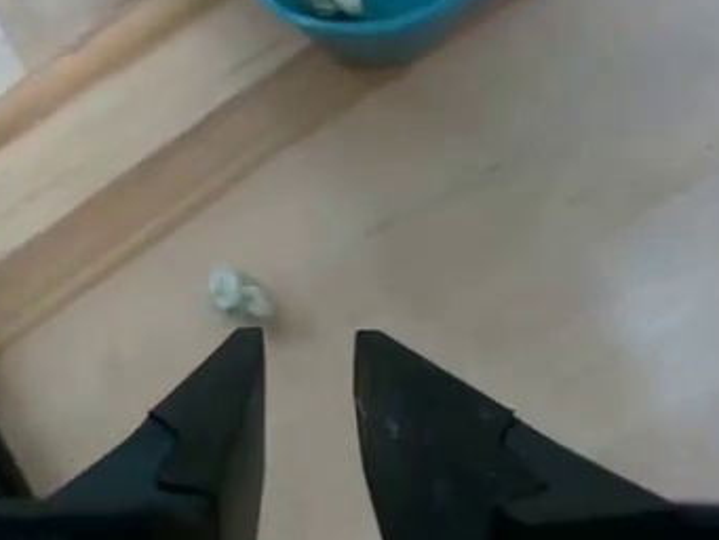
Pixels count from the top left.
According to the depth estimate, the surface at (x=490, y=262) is nineteen centimetres from the camera.
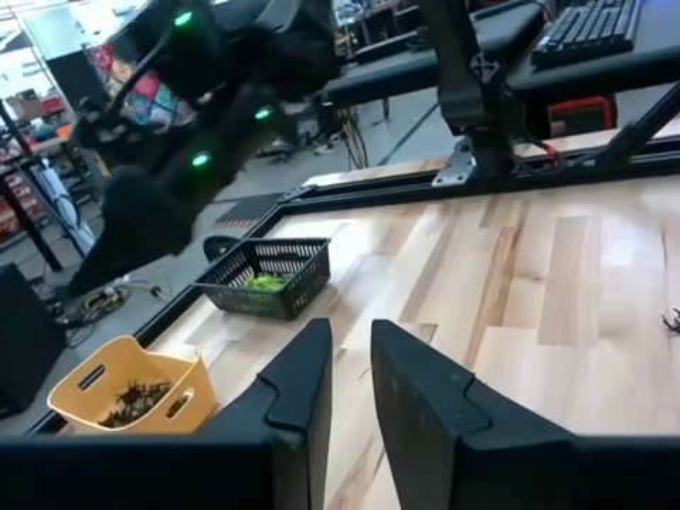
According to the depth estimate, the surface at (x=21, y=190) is three hundred forty-two centimetres from the camera.
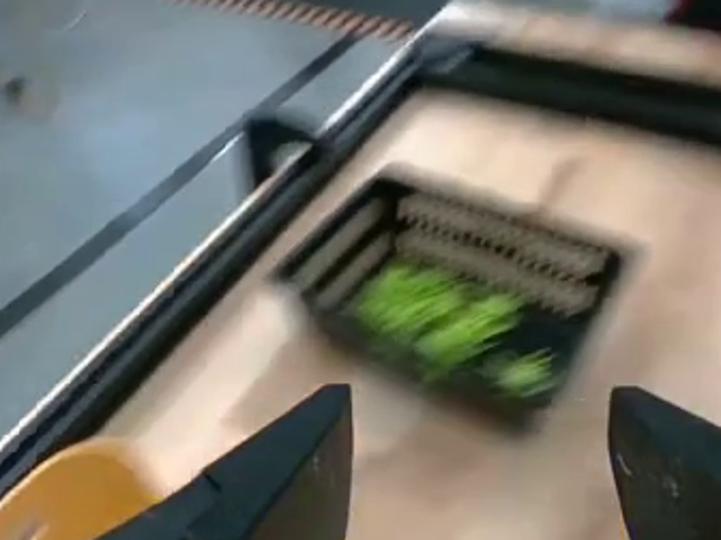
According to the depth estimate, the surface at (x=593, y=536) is twenty-nine centimetres from the camera.
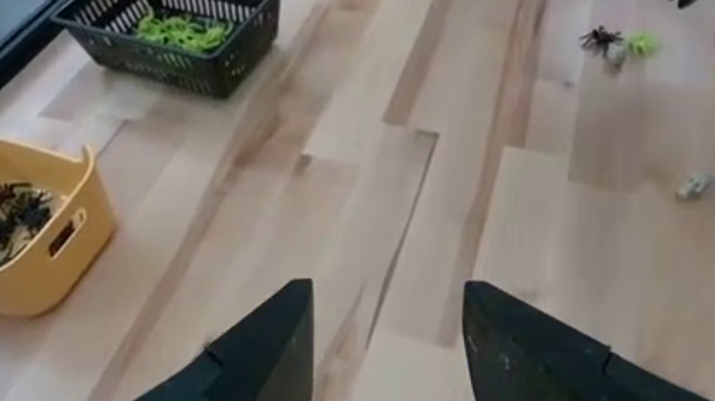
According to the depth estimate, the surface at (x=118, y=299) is thirty-two centimetres from the camera.
